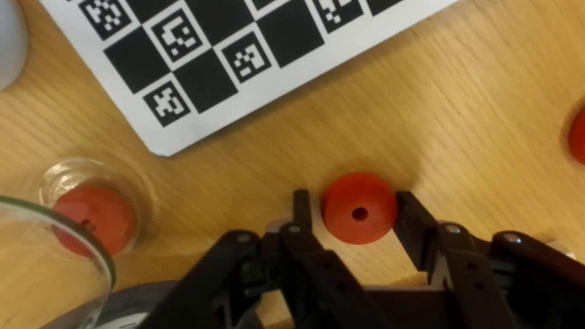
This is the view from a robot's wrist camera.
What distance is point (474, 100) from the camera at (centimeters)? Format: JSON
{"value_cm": 15.2}
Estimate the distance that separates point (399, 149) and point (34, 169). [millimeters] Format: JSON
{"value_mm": 175}
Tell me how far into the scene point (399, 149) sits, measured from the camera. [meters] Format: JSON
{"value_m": 0.160}
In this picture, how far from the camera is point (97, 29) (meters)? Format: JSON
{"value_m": 0.133}
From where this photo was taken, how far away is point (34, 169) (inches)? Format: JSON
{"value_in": 6.3}
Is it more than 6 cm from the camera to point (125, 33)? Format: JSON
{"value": true}
